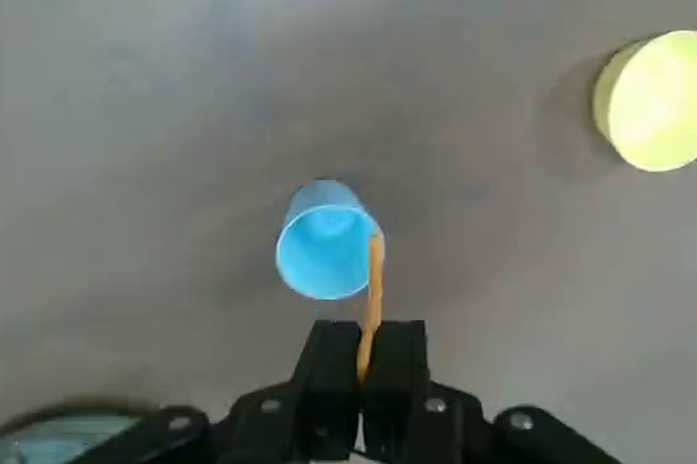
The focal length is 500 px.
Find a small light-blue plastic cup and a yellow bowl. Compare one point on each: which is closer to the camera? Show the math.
Small light-blue plastic cup: pixel (322, 257), depth ≈ 41.8 cm
Yellow bowl: pixel (662, 101), depth ≈ 46.3 cm
Comparison: 41.8 < 46.3
Closer to the camera: small light-blue plastic cup
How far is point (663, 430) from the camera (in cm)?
63.8
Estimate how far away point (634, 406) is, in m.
0.609
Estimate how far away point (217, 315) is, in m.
0.448
